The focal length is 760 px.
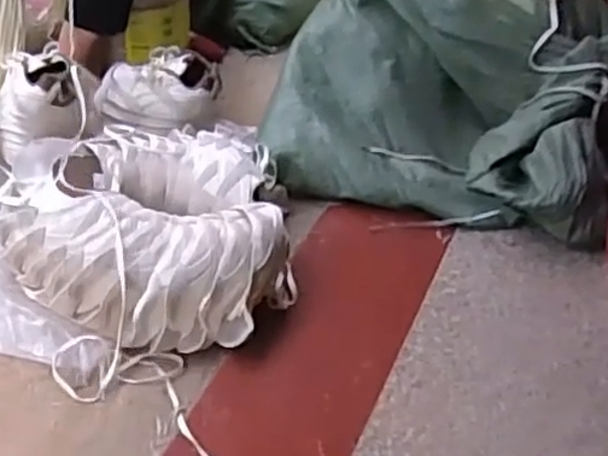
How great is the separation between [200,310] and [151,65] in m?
0.56

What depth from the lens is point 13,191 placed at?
129.3cm

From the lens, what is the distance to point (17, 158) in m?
1.28

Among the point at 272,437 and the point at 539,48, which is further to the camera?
the point at 539,48

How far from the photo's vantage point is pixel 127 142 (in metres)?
1.25

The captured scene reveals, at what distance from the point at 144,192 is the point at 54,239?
183 millimetres

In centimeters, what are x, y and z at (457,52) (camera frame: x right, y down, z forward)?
(26.8, -31.7, 150.2)

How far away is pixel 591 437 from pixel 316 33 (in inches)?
31.95

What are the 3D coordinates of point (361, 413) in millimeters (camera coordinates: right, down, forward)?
(76, 258, 1076)

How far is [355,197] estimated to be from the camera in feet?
4.48

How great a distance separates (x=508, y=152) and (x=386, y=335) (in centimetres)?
42.6

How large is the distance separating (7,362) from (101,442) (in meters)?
0.20

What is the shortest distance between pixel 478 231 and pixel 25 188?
0.80 meters

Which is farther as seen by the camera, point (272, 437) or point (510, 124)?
point (510, 124)

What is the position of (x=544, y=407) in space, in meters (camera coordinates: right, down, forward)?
(0.334, 0.258, 1.155)

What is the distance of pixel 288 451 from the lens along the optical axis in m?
1.00

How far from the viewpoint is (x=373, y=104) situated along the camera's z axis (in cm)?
145.6

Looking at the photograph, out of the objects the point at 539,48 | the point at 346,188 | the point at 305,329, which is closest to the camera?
the point at 305,329

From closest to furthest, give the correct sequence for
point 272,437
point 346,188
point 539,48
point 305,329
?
1. point 272,437
2. point 305,329
3. point 346,188
4. point 539,48

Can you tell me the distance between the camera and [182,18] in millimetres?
1520

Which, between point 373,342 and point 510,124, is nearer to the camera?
point 373,342

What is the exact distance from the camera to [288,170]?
52.95 inches

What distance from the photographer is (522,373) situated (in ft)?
3.90
